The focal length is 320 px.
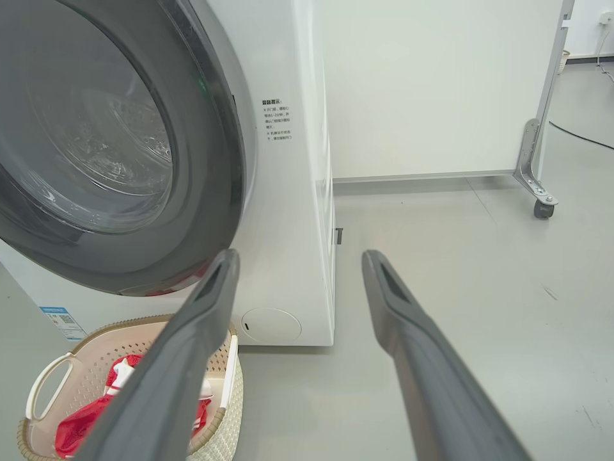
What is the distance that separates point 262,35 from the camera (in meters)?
0.290

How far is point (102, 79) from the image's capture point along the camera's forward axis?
0.353 meters

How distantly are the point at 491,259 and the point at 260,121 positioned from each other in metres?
0.667

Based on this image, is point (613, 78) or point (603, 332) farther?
point (613, 78)

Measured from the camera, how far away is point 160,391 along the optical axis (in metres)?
0.058

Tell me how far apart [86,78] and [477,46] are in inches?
32.86

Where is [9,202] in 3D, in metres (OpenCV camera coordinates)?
(-0.418, -0.040, 0.406)

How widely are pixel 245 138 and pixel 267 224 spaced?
12.4 centimetres

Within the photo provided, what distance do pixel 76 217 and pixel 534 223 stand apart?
1.025m

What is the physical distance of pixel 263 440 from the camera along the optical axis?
0.465m

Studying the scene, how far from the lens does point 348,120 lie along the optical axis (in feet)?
2.984

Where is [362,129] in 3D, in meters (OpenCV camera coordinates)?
(0.158, -0.292, 0.923)

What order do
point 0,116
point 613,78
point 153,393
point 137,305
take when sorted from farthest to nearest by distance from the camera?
point 613,78 → point 137,305 → point 0,116 → point 153,393

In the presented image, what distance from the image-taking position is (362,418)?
0.483 m

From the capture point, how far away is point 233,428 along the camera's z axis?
0.414 metres

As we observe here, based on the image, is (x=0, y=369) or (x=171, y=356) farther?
(x=0, y=369)

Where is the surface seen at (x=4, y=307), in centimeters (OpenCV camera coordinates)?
(-80.4, 20.6, 76.6)

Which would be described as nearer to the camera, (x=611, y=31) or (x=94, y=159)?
(x=94, y=159)

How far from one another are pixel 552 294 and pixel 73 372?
0.877 m

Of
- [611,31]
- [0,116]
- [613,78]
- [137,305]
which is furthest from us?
[611,31]

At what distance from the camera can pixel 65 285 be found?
0.516 metres

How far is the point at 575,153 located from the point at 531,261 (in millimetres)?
720

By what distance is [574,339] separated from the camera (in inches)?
22.52
